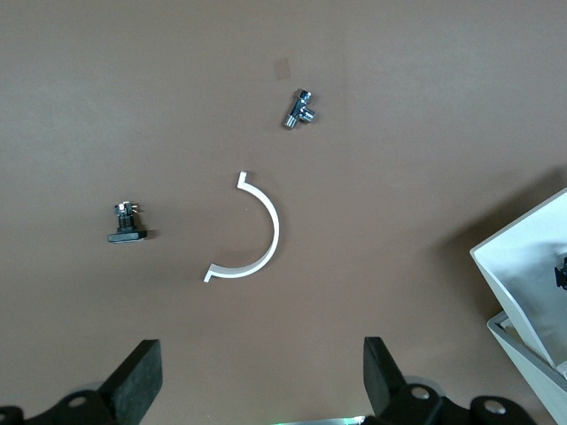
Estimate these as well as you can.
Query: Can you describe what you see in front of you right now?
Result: I'm looking down at a plain brownish-grey surface with a curved white piece near the middle, a shiny metal T-shaped part above it and a black and silver part to the left. White box-like containers, one with something dark inside, are at the right edge. Two black gripper fingers reach in from the bottom.
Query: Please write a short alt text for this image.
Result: A robot gripper above a few small parts scattered on a plain surface beside a white container.
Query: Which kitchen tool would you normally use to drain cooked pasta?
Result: A colander
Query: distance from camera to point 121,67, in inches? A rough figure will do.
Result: 20
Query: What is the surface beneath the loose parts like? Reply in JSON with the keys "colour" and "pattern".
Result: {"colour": "brownish-grey", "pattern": "plain"}
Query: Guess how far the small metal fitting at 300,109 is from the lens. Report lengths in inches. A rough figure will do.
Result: 20
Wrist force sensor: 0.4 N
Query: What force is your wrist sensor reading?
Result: 0.4 N
